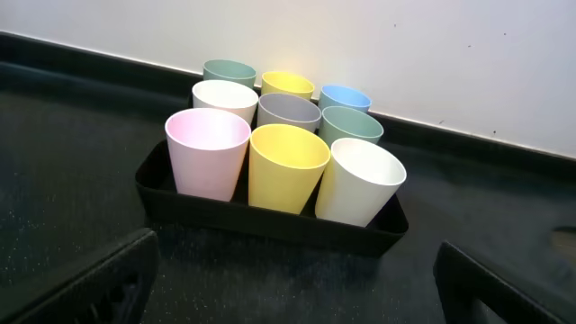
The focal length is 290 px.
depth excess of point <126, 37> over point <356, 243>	20.8 cm
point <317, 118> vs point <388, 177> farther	point <317, 118>
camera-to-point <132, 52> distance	51.7 cm
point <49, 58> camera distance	49.5 cm
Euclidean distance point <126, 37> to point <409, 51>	49.4 cm
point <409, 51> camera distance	50.8 cm
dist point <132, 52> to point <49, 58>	13.4 cm
